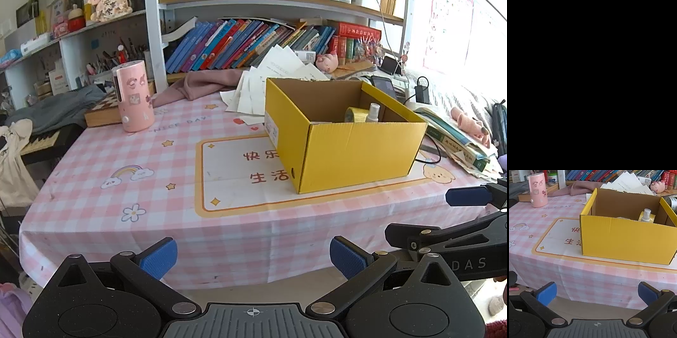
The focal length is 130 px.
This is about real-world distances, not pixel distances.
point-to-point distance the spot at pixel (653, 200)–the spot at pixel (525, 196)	0.66 meters
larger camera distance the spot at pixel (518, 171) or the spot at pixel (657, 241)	the spot at pixel (518, 171)
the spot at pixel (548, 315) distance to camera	0.06 meters
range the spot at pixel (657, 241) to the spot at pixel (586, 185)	0.57 meters
